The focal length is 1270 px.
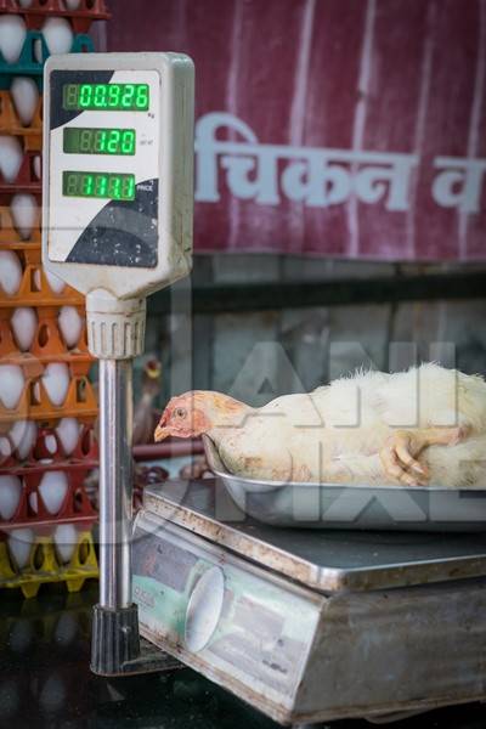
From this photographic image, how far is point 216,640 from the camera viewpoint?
251cm

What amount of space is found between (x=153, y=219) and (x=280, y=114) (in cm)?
273

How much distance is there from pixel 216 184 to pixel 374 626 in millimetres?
2921

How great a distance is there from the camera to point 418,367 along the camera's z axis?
2.75 m

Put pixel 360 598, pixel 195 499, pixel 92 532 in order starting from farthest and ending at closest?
pixel 92 532 > pixel 195 499 > pixel 360 598

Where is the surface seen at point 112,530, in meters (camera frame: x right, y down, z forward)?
(-0.28, 0.35, 2.69)

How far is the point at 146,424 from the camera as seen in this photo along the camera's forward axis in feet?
14.5

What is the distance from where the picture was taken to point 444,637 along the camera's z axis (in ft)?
7.93

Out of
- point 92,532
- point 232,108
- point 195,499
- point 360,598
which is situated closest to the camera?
point 360,598

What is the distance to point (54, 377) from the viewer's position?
3.46m

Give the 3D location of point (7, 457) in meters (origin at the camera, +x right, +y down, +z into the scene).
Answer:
(-0.64, 0.25, 3.44)

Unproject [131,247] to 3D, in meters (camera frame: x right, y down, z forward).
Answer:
(-0.22, -0.23, 2.51)

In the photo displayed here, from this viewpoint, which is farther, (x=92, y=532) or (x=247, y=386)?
(x=247, y=386)

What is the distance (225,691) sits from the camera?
278 centimetres

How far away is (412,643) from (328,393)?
0.59m

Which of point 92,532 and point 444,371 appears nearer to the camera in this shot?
point 444,371

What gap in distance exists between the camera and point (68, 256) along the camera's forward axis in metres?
2.61

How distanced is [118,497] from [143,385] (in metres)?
2.01

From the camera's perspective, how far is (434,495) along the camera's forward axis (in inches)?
96.4

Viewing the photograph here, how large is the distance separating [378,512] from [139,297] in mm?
653

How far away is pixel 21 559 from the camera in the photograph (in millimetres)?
3486

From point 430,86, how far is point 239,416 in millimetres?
3070
